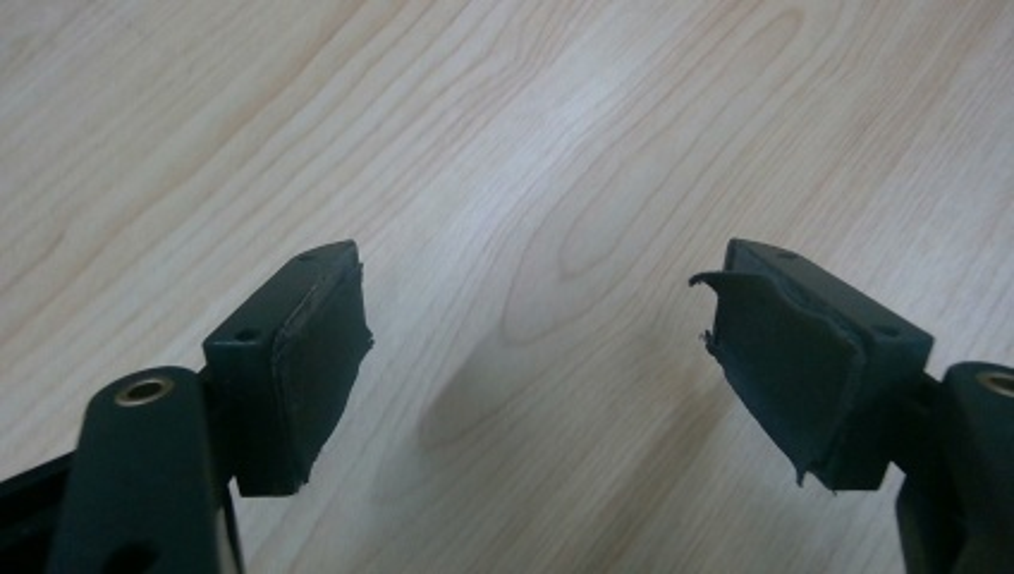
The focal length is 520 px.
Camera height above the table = 11.8 cm
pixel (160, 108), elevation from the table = 0.0 cm
